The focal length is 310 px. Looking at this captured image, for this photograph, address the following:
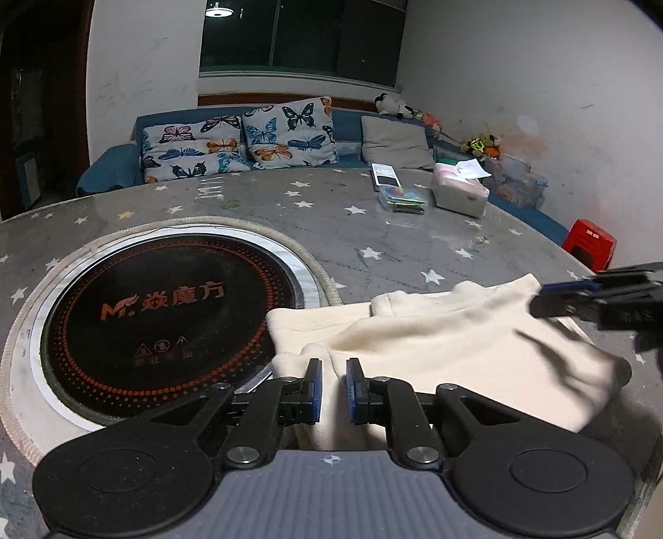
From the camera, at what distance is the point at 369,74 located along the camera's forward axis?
2597mm

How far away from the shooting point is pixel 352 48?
2355 millimetres

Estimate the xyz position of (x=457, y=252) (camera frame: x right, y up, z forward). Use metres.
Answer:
(0.151, 0.048, 0.353)

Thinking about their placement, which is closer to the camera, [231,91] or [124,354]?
[124,354]

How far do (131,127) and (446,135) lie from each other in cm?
252.0

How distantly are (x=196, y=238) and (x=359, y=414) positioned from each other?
11.39 inches

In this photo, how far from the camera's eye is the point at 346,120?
6.557ft

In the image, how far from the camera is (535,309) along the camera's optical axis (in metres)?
0.201

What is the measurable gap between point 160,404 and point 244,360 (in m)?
0.064

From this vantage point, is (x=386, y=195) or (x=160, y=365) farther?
(x=386, y=195)

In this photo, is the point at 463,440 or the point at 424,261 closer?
the point at 463,440

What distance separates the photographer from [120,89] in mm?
1260

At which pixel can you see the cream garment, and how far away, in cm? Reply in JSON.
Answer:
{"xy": [456, 344], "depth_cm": 19.6}

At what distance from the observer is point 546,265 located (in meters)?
0.372

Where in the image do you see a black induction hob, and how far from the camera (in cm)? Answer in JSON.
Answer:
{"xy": [166, 307], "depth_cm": 22.3}

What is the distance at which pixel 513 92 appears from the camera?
1.692 meters

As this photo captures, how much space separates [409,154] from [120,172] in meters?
1.949

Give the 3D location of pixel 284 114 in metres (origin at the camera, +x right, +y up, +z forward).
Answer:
(-0.312, 1.123, 1.711)

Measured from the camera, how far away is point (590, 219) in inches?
58.15
